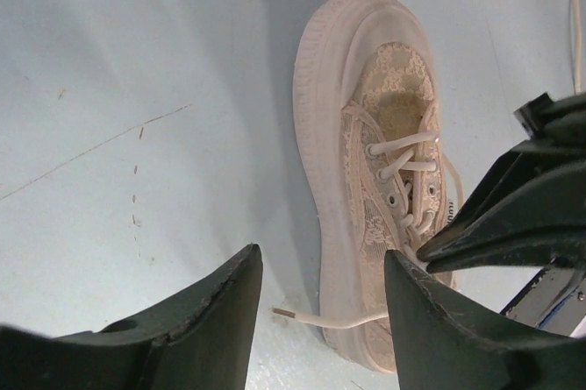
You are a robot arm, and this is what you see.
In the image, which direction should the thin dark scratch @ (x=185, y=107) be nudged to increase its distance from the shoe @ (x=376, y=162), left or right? left
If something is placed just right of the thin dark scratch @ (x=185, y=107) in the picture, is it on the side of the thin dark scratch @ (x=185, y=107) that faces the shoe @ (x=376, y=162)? yes
